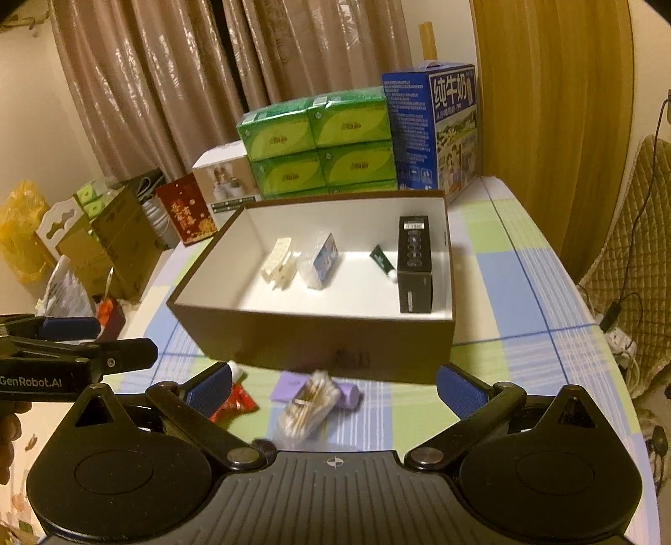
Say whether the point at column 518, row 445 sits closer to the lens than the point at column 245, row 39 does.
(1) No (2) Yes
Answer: 2
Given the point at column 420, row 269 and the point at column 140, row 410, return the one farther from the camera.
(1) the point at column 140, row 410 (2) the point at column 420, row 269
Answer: 2
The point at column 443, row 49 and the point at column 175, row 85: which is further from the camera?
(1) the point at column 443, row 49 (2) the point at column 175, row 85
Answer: 2
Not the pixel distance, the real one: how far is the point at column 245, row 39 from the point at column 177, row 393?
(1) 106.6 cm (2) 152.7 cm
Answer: 2
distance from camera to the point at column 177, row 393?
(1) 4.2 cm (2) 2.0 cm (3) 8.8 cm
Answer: 3
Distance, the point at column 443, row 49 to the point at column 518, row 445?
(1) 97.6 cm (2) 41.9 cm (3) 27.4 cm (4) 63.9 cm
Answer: 1
